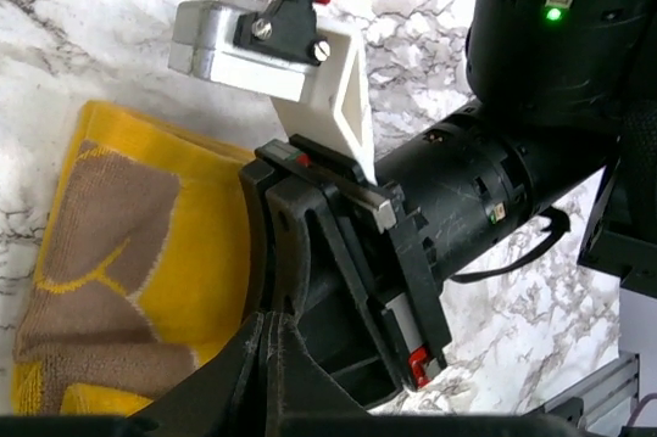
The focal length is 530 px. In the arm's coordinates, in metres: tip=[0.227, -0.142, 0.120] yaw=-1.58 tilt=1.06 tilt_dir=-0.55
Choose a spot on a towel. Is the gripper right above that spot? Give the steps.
Towel: at (133, 314)
Spot straight below the gripper: (109, 295)
Error right in the image: about 0.011 m
Error up in the image: about -0.009 m
Image right, in the arm's axes = (cos(yaw), sin(yaw)) = (cos(-1.58), sin(-1.58)) = (-0.009, -1.000)
Image up, in the arm's axes = (-sin(yaw), cos(yaw)) = (1.000, -0.009)
Move = error right * image right + error up * image up = 0.011 * (-0.009, -1.000) + (-0.009) * (1.000, -0.009) = (-0.009, -0.011) m
New position = tip + move = (0.227, -0.142) + (-0.009, -0.011) = (0.218, -0.153) m
Length of the move = sqrt((-0.009)^2 + (-0.011)^2) = 0.014 m
Lined up (within 0.02 m)? 0.014 < 0.02, so yes
